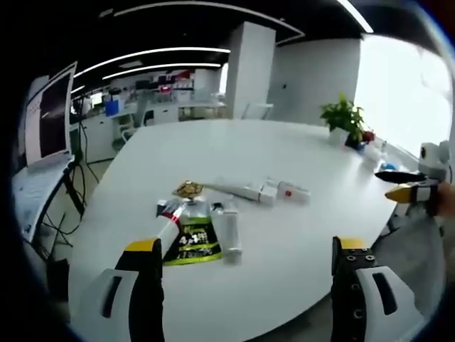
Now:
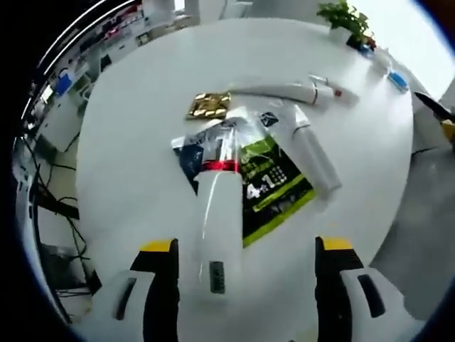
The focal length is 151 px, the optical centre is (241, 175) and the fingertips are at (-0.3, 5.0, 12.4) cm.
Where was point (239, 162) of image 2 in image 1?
[182, 222]
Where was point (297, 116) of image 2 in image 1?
[232, 207]
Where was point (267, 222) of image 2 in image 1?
[180, 259]
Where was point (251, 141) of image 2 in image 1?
[199, 215]
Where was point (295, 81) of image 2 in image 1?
[247, 184]
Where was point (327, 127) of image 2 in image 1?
[261, 219]
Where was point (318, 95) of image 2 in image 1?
[262, 196]
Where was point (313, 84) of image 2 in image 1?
[261, 187]
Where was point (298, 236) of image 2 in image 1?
[194, 276]
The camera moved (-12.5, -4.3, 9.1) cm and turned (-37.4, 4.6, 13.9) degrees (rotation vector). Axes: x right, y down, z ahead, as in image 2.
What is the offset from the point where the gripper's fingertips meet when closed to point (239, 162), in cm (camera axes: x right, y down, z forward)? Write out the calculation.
Match in image 1: (182, 222)
Lens distortion: small
Corrected for the turn = (182, 222) rotated by (37.4, -4.6, -13.9) degrees = (169, 136)
Parallax in x = 169 − 239 = -70 px
Pixels from centre = 169 − 241 = -72 px
Depth = (focal length × move right − pixels from centre × move ahead) ÷ parallax = (151 × (-12.5) − (-72) × 9.1) ÷ (-70) = (-1887.5 − (-655.2)) ÷ (-70) = -1232.3 ÷ (-70) = 17.6 cm
Right of the camera = (x − centre x) × depth ÷ focal length = (239 − 241) × 17.6 ÷ 151 = -0.2 cm
Down from the camera = (y − centre y) × depth ÷ focal length = (162 − 175) × 17.6 ÷ 151 = -1.5 cm
Offset = (right, down, depth) − fingertips = (-0.2, -1.5, 17.6) − (-0.3, 5.0, 12.4) = (0.1, -6.5, 5.2) cm
Between the fingers? no
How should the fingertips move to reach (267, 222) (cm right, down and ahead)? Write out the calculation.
Match in image 1: (180, 259)
Lens distortion: too large to triangulate
Estimated depth ≈ 15.3 cm
Right of the camera ≈ 2.7 cm
Down from the camera ≈ 5.0 cm
Offset = (right, down, depth) − fingertips = (2.7, 5.0, 15.3) − (-0.3, 5.0, 12.4) = (3.0, 0.0, 2.9) cm
Between the fingers? no
